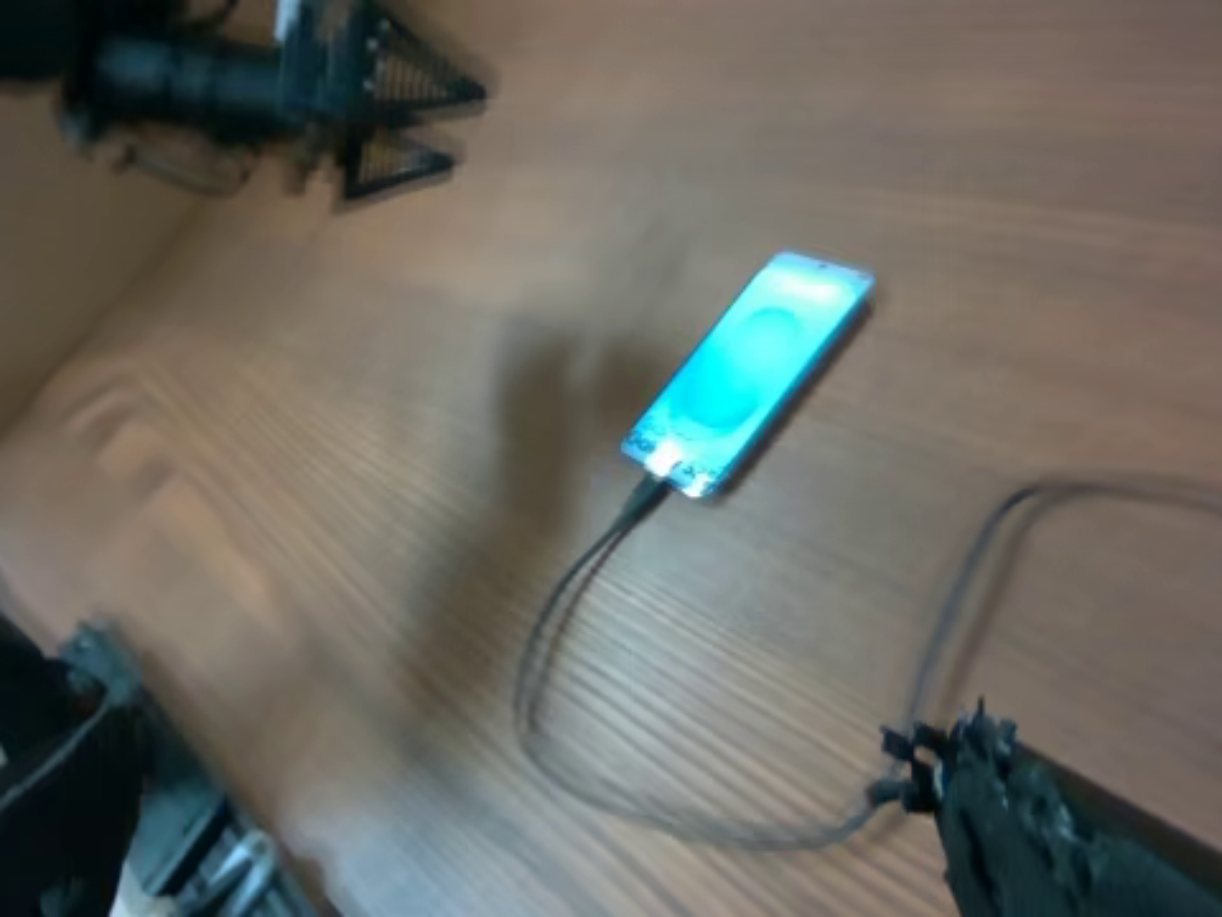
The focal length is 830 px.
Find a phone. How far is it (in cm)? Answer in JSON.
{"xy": [780, 332], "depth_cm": 45.5}
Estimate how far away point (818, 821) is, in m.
0.330
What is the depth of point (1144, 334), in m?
0.368
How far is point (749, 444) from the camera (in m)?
0.432
